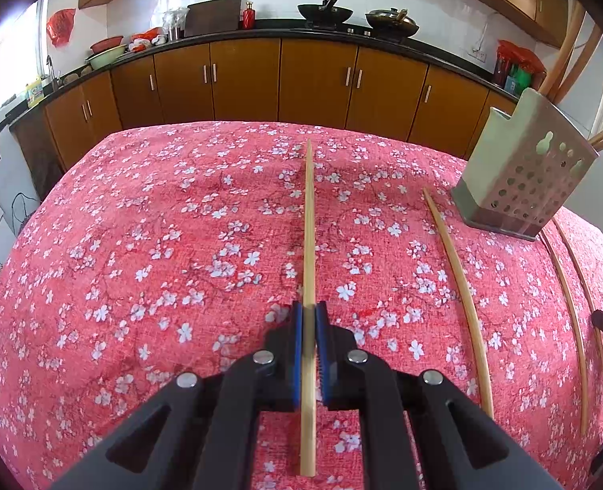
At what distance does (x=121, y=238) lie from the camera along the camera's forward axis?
0.490 ft

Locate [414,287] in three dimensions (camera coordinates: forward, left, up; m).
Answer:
(0.143, -0.072, -0.027)

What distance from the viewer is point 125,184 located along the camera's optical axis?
0.19 meters

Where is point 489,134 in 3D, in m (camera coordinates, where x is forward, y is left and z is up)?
(0.152, -0.164, 0.099)

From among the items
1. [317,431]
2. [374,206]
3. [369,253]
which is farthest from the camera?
[374,206]

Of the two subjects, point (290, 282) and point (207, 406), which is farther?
point (290, 282)

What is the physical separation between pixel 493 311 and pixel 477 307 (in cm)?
1.6

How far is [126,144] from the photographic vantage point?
247 mm

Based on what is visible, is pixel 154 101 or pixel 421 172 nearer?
pixel 421 172

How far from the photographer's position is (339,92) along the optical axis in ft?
3.61

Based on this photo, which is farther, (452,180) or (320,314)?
(452,180)

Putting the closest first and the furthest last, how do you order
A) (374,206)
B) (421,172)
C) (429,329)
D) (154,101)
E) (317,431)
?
(317,431) < (429,329) < (374,206) < (421,172) < (154,101)

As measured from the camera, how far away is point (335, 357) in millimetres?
80

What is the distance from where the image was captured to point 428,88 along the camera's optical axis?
0.99 meters

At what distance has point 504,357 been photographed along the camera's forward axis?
0.11 m

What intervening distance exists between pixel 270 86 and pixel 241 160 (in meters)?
1.17

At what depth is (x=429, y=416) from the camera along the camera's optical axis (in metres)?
0.05

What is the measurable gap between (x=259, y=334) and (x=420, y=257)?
0.395ft

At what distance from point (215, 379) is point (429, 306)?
127 mm

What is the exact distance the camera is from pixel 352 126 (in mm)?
1248

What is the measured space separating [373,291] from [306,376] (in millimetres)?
64

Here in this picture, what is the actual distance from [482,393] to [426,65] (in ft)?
4.59

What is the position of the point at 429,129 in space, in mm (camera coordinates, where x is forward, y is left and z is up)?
(1175, -742, 678)
